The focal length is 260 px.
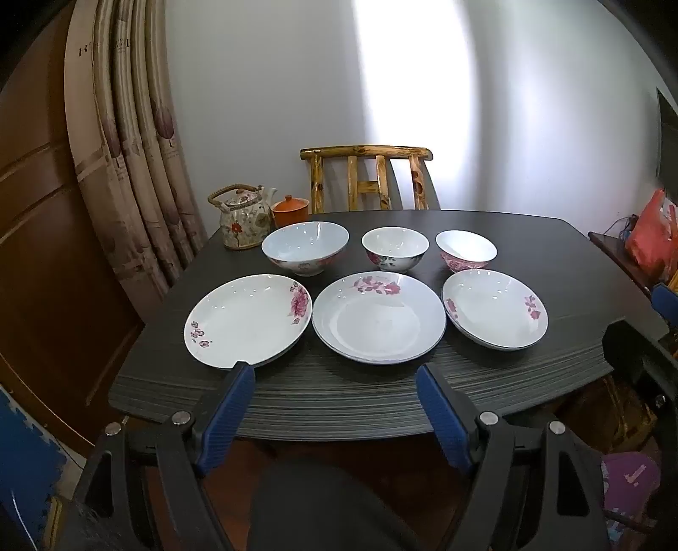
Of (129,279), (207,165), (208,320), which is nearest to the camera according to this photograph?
(208,320)

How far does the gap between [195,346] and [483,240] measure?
0.499 metres

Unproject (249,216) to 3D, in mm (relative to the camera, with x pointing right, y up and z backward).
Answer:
(-181, 162, -523)

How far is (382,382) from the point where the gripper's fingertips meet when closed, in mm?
164

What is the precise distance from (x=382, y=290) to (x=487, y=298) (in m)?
0.169

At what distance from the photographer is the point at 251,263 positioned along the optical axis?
1.641ft

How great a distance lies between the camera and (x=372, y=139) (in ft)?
2.346

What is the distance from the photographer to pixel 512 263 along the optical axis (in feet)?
1.428

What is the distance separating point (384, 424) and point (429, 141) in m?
0.808

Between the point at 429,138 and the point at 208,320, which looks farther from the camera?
the point at 429,138

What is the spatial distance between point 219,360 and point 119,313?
79.8 centimetres

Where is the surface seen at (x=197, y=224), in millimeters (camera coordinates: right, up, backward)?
(-551, 276, -925)

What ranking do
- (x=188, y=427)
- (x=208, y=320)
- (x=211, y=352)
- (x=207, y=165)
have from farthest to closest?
1. (x=207, y=165)
2. (x=208, y=320)
3. (x=211, y=352)
4. (x=188, y=427)

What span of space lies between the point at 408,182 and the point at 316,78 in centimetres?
46.0

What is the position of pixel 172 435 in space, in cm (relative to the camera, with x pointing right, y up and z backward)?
(-4.8, -4.3, -5.8)

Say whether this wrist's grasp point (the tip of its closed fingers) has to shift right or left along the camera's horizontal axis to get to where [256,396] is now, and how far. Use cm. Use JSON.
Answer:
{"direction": "left", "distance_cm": 8.7}

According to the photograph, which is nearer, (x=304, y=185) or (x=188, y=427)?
(x=188, y=427)

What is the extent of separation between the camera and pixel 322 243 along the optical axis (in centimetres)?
47.4

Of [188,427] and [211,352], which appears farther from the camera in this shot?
[211,352]

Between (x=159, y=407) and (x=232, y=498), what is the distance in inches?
26.27

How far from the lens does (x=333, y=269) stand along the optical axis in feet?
1.494

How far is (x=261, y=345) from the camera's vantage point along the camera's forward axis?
32.1cm

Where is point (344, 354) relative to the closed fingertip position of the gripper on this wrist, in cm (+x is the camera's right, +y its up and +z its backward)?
(1.1, -3.0, -13.8)

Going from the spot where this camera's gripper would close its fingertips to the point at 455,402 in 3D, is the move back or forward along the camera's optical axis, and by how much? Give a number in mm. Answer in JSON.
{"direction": "back", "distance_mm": 53}

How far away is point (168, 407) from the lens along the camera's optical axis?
0.248m

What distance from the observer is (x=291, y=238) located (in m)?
0.477

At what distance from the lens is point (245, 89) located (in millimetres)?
627
